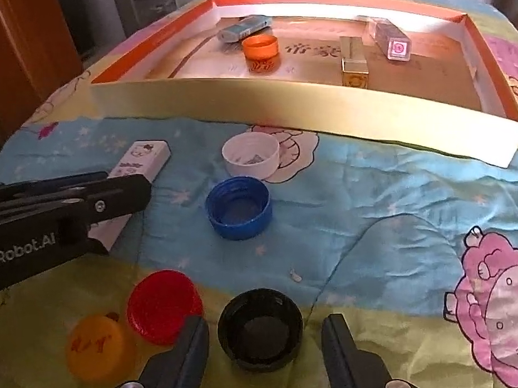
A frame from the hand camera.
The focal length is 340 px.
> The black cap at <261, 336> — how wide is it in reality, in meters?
About 0.031 m
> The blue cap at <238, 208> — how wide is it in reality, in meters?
About 0.030 m
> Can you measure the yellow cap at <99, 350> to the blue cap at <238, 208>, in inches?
About 3.6 in
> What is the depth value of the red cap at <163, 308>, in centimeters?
About 13.1 cm
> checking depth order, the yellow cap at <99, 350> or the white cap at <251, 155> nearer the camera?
The yellow cap
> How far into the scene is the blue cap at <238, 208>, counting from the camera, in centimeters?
About 16.5 cm
